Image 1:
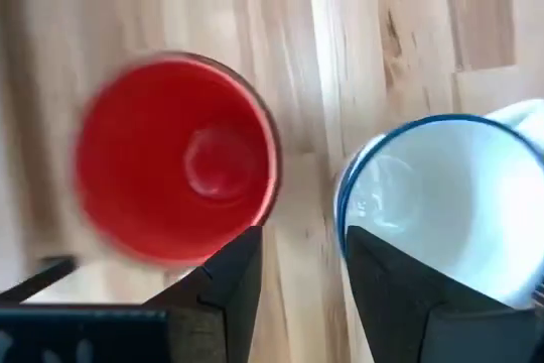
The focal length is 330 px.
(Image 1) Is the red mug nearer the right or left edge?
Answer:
left
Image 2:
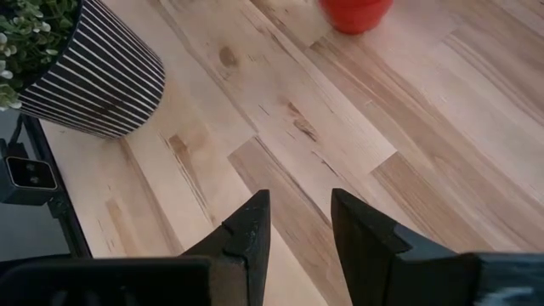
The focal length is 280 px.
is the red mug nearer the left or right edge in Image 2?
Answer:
right
